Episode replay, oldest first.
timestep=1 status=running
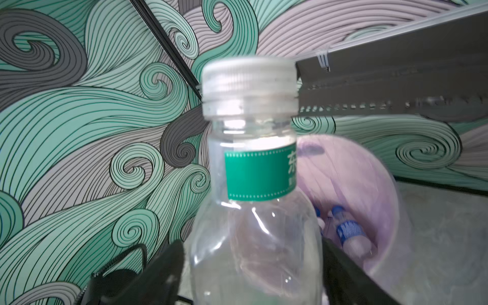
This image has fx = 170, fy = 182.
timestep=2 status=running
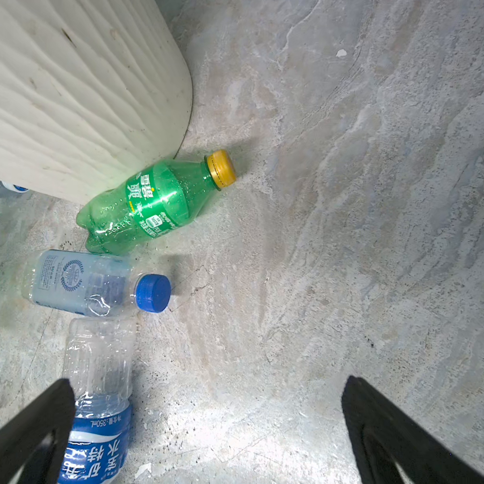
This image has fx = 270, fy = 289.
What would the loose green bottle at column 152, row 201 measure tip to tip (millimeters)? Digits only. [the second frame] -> 148
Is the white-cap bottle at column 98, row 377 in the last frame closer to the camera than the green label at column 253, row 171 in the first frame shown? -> no
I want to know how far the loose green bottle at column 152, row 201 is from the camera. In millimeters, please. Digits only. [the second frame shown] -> 234
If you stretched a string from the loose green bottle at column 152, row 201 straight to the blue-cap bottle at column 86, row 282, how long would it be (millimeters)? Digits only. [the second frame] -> 96
